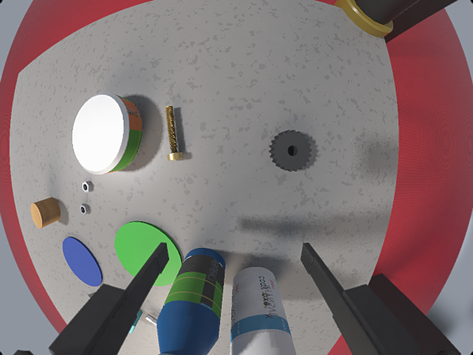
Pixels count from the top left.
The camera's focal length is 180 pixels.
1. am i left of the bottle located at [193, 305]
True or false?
false
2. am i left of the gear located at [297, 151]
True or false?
true
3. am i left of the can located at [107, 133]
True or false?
false
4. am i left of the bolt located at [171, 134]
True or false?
false
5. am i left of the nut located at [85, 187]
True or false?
false
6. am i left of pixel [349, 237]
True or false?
true
